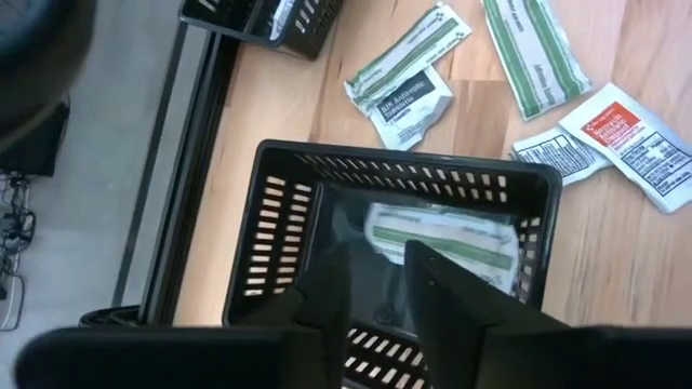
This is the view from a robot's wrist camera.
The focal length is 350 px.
Question: which one is more distant the ointment packet at (x=629, y=137) or the point at (x=243, y=79)
Return JSON.
Answer: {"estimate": "point at (x=243, y=79)"}

Question: please estimate depth for the point at (x=148, y=190)
Use inches. Return JSON.
Answer: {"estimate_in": 61.2}

Question: i need the depth for the point at (x=381, y=296)
Use inches. Return JSON.
Answer: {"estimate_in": 8.4}

Question: Which has the larger depth value, the point at (x=448, y=215) or the point at (x=142, y=101)? Return JSON.
Answer: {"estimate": "point at (x=142, y=101)"}

Question: is the point at (x=125, y=32) closer than 200 inches to the camera
Return JSON.
Answer: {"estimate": true}

Question: From the camera, how far is the point at (x=42, y=146)? Use inches. Return JSON.
Answer: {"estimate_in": 75.0}

